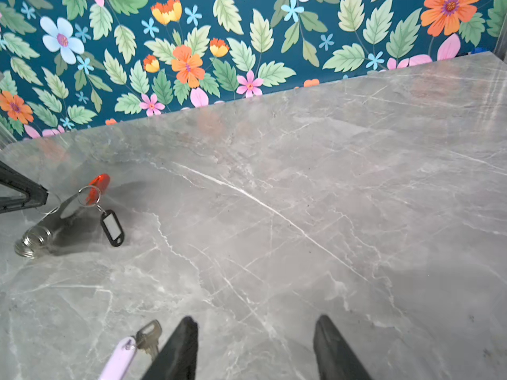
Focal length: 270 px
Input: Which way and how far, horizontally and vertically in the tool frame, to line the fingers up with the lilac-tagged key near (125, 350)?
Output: 12.1 cm to the left and 16.7 cm down
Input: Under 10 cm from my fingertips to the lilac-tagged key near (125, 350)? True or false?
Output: False
